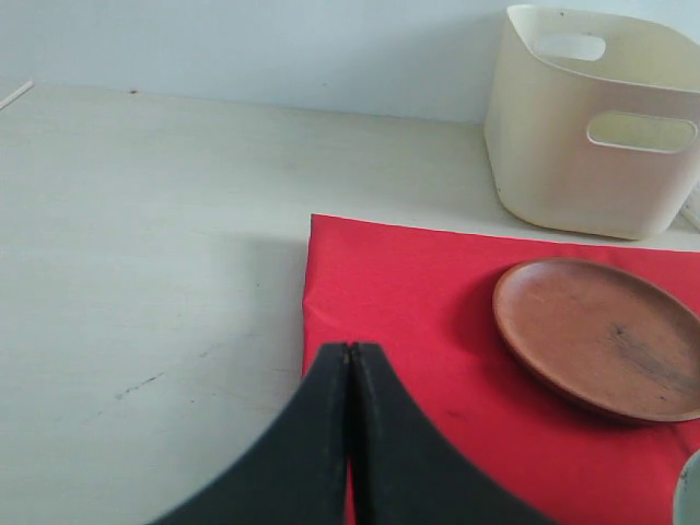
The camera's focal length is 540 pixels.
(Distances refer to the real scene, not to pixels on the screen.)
distance the spot at <175, 166> to the spot at <396, 443>: 482 millimeters
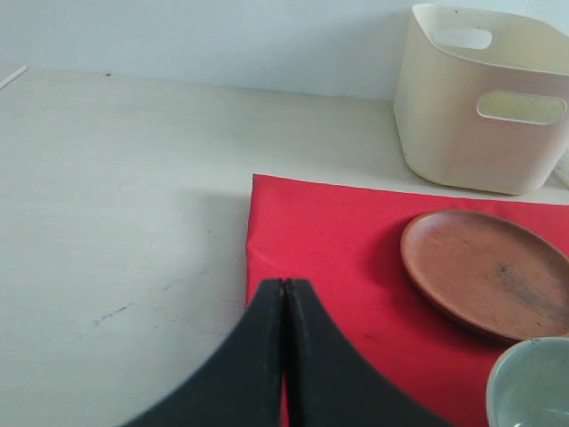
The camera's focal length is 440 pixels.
distance the spot at <347, 290> to the spot at <380, 58>: 397 millimeters
